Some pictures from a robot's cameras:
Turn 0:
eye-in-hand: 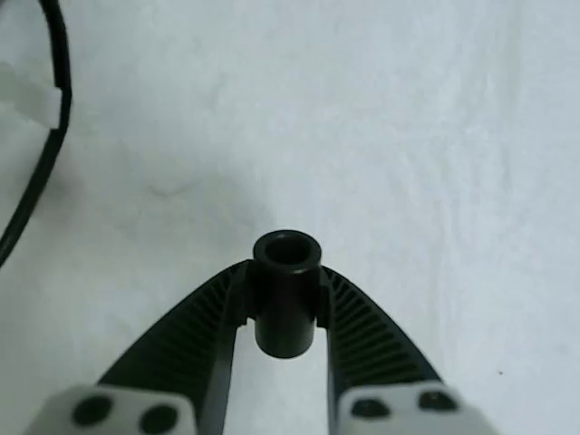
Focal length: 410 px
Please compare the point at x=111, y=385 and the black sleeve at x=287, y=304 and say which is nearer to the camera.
The point at x=111, y=385
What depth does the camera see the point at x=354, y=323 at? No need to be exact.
About 10 centimetres
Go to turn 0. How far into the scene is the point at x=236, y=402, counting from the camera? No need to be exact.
About 16 centimetres
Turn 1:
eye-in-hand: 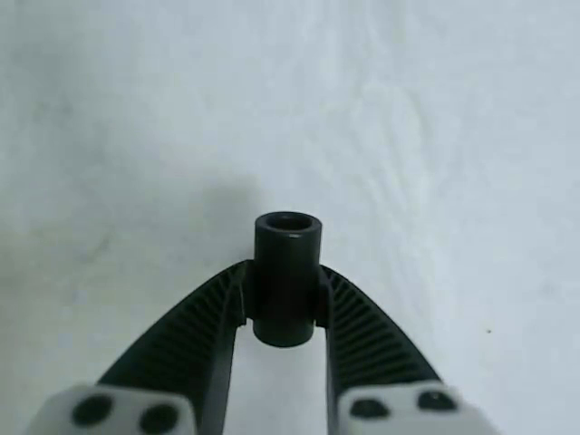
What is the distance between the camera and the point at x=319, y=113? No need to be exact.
About 14 centimetres
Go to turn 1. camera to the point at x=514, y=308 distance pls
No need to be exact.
About 15 centimetres
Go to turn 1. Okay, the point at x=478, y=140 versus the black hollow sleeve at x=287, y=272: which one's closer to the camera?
The black hollow sleeve at x=287, y=272
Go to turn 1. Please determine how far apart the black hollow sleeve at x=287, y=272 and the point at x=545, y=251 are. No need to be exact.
About 9 centimetres
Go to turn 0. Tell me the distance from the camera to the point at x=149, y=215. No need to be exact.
About 16 centimetres
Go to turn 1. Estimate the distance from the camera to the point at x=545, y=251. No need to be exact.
About 14 centimetres
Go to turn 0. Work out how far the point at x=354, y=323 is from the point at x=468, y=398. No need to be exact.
About 10 centimetres
